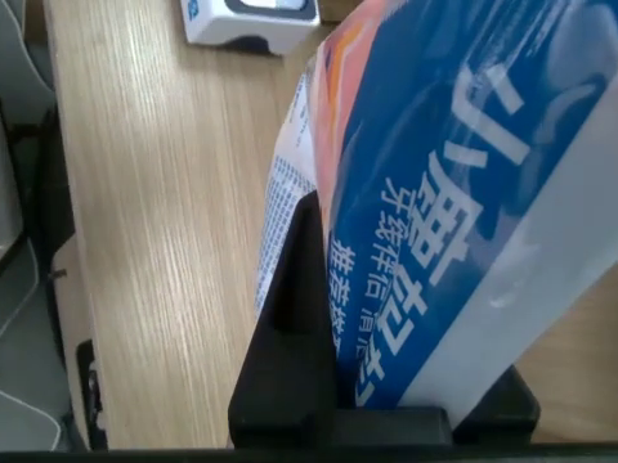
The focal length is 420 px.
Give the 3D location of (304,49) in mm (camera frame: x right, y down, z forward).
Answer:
(-4, -167, 383)

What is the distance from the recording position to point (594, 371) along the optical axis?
310mm

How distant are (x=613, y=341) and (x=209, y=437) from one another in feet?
0.94

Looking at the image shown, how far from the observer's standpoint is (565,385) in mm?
343

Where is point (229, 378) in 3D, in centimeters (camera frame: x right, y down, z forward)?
(-5.7, 10.7, 30.4)

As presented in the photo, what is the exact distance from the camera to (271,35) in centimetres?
33.7

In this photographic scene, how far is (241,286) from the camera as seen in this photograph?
1.040 feet

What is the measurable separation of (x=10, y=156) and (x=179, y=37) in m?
0.64

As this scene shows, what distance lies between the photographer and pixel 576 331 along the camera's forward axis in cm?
32.2

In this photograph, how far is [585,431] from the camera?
1.054 ft

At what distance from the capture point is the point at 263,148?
34.2cm

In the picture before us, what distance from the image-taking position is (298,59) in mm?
376

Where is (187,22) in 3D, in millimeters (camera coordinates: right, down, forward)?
(-91, -156, 313)

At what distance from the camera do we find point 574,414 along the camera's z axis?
332mm
